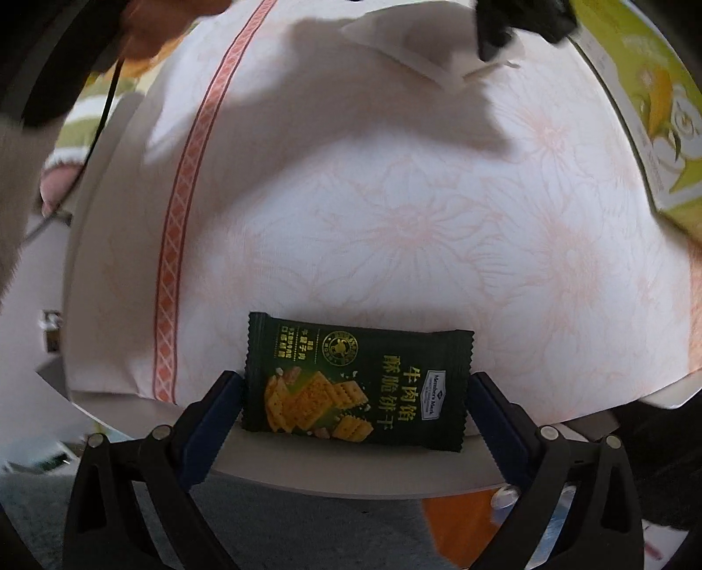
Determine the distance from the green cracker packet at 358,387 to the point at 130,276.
About 11.5 cm.
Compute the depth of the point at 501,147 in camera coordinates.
About 9.3 cm.
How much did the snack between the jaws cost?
I can't tell its price from the photo.
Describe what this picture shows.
A gripper's two jaws are on either side of a dark green snack packet at the edge of a table covered with a pale floral cloth, with a yellow-green package to the right and a white item near the top.
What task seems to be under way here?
Picking up a snack packet
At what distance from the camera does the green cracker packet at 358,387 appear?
About 8.8 cm.
